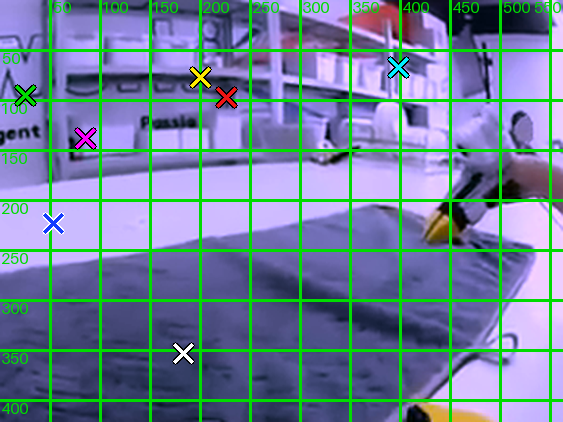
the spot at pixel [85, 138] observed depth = 7 ft
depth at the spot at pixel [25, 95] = 7 ft
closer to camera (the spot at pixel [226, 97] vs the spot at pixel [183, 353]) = The spot at pixel [183, 353]
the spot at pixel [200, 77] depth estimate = 10 ft
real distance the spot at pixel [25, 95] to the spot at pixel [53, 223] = 7 ft
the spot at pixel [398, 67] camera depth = 14 ft
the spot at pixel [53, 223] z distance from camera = 2 ft
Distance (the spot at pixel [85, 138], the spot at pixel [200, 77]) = 4 ft
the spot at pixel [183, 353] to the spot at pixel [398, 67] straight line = 15 ft
